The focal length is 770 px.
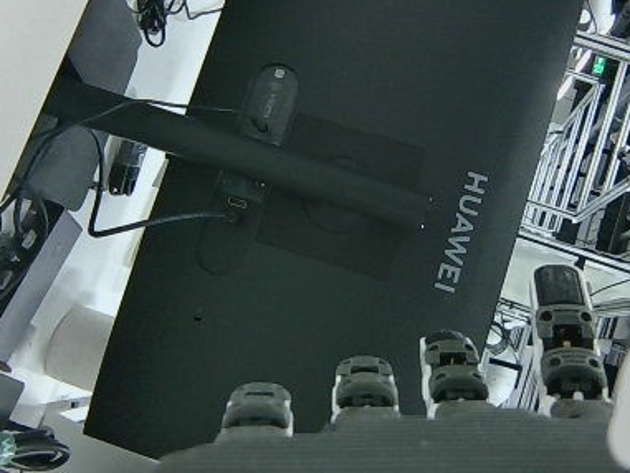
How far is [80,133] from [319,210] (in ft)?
0.750

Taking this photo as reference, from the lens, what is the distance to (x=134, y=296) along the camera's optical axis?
0.696m

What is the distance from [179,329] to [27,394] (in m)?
0.242

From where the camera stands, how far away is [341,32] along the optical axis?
69.0 centimetres

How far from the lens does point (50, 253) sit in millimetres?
709

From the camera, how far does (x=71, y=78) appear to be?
0.626 metres

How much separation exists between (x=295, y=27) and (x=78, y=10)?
0.231 meters

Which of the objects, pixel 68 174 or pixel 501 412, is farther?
pixel 68 174

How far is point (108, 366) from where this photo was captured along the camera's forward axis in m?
0.700

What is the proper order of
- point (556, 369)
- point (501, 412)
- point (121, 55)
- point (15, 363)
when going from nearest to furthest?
1. point (501, 412)
2. point (556, 369)
3. point (121, 55)
4. point (15, 363)

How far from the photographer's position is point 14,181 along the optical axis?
0.631 metres

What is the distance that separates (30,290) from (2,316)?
3.6cm

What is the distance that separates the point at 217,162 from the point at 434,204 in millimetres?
189

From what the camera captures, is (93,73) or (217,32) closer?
(93,73)

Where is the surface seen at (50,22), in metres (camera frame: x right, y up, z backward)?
(-0.164, 0.134, -0.491)

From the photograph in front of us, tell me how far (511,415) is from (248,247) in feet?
1.921

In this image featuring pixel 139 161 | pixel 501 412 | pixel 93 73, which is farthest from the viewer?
pixel 139 161

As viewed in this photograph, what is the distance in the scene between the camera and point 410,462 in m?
0.092

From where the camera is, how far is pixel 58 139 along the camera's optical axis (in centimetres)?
67.2

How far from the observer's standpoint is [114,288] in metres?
0.962

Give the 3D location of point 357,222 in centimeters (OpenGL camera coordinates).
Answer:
(3.7, 1.2, -66.5)

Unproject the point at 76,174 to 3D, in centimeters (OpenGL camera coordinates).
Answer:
(-21.7, 5.7, -72.8)

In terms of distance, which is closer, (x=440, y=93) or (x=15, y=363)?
(x=440, y=93)
